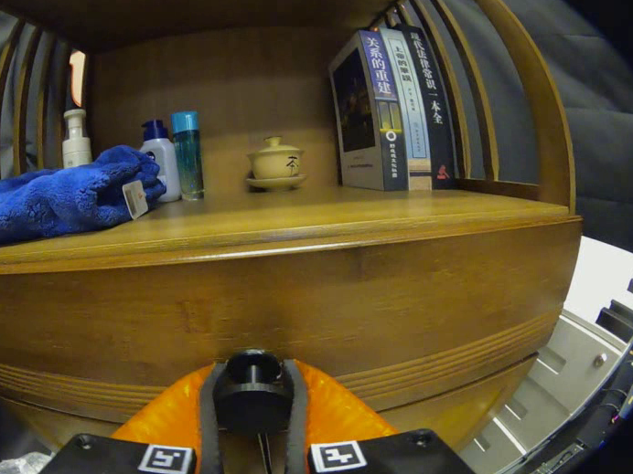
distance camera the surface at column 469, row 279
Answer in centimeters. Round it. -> ~17 centimeters.
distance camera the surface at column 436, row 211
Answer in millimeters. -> ~182 millimeters.
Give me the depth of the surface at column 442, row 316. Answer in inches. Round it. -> ~7 inches.
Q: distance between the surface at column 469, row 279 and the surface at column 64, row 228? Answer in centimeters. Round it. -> ~29 centimeters.
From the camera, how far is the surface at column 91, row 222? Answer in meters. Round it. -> ~0.17 meters.
